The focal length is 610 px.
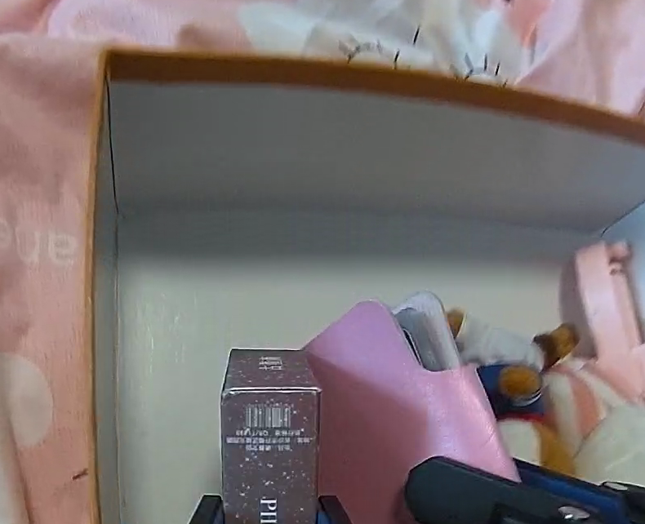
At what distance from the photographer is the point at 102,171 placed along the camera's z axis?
198 millimetres

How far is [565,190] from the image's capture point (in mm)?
314

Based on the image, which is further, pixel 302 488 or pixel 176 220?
pixel 176 220

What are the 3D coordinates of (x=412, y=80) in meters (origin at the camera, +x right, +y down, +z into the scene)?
(0.035, -0.071, 0.226)

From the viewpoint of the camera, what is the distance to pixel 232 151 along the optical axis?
0.844ft

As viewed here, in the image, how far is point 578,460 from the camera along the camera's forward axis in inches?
9.65

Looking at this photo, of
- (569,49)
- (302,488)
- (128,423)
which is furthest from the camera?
(569,49)

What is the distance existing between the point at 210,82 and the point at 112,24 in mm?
134

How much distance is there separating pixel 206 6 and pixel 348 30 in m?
0.089

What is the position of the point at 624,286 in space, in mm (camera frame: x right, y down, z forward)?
(174, 8, 321)

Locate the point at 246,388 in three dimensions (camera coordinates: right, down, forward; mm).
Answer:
(-16, 28, 130)

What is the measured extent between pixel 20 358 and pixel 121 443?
58mm

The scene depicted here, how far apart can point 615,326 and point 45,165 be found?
303 millimetres

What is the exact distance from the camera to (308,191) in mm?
298

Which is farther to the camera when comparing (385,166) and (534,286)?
(534,286)

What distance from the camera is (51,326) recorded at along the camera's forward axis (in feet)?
0.811

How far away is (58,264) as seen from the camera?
10.23 inches

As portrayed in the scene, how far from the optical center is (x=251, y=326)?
285 millimetres

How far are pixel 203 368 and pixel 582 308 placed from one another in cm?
21.2

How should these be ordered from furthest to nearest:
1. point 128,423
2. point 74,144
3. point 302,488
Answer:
point 74,144 → point 128,423 → point 302,488

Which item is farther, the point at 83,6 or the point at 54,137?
the point at 83,6

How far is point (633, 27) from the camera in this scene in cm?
42.4

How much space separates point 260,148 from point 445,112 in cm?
7.9
